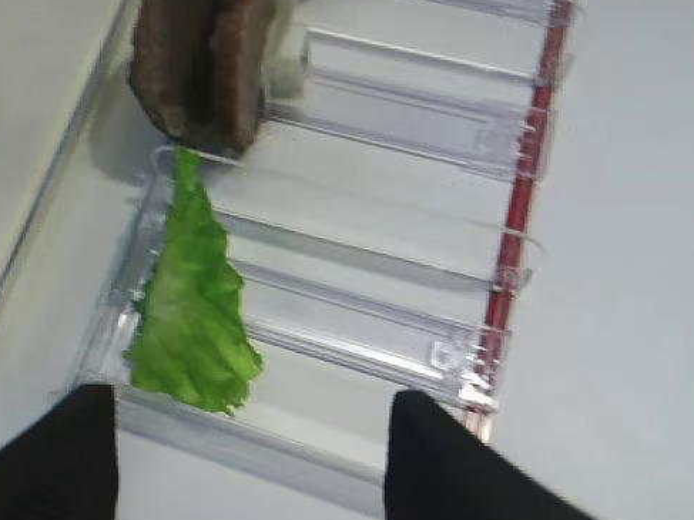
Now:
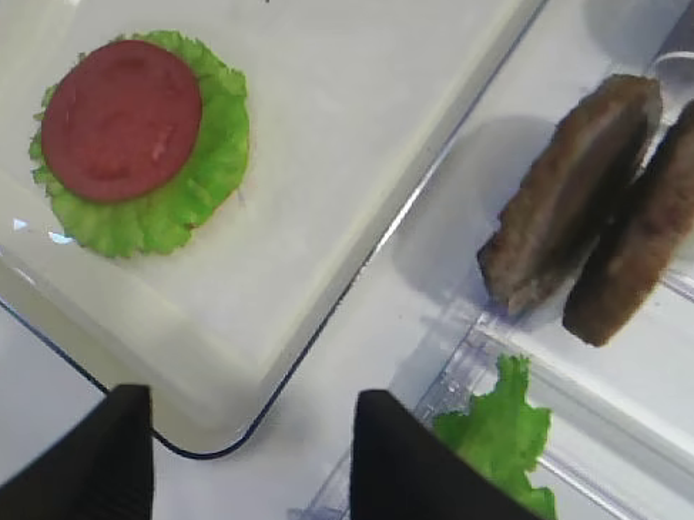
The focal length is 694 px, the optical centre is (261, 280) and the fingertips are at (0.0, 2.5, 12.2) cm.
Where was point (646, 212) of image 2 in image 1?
[223, 1]
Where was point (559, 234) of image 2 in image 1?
[188, 60]
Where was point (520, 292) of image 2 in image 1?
[172, 110]
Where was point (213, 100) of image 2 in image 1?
out of view
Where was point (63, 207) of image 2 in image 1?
out of view
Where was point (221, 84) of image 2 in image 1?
out of view
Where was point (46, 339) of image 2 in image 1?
out of view
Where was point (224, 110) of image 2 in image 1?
out of view
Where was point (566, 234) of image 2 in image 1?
[195, 63]
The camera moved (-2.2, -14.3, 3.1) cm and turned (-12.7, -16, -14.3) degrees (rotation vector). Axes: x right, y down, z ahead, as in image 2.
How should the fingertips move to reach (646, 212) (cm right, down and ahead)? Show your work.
Same point in image 1: (223, 1)
Lens distortion: small
With the camera's turn undone = (223, 1) rotated by (12.7, 16, 14.3) degrees = (532, -189)
Parallax in y = -189 - 212 = -401 px
Pixels from centre = -189 - 280 = -469 px
Depth = (focal length · move down - pixels from centre · move ahead) / parallax = (694 · (-14.3) - (-469) · 3.1) / (-401) = (-9924.2 - (-1453.9)) / (-401) = -8470.3 / (-401) = 21.1 cm
Right of the camera = (x - centre x) · depth / focal length = (646 - 261) · 21.1 / 694 = 11.7 cm
Down from the camera = (y - centre y) · depth / focal length = (212 - 280) · 21.1 / 694 = -2.1 cm
From the fingertips = (right, down, depth) - fingertips = (11.7, -2.1, 21.1) - (0.0, 2.5, 12.2) = (11.7, -4.6, 8.9) cm
Between the fingers? no
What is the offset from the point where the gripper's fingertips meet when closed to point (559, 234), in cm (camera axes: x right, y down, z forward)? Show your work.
Same point in image 1: (188, 60)
Lens distortion: small
With the camera's turn undone = (188, 60) rotated by (12.7, 16, 14.3) degrees = (470, -119)
Parallax in y = -119 - 234 = -353 px
Pixels from centre = -119 - 280 = -399 px
Depth = (focal length · move down - pixels from centre · move ahead) / parallax = (694 · (-14.3) - (-399) · 3.1) / (-353) = (-9924.2 - (-1236.9)) / (-353) = -8687.3 / (-353) = 24.6 cm
Right of the camera = (x - centre x) · depth / focal length = (559 - 261) · 24.6 / 694 = 10.6 cm
Down from the camera = (y - centre y) · depth / focal length = (234 - 280) · 24.6 / 694 = -1.6 cm
From the fingertips = (right, down, depth) - fingertips = (10.6, -1.6, 24.6) - (0.0, 2.5, 12.2) = (10.6, -4.1, 12.4) cm
Between the fingers? no
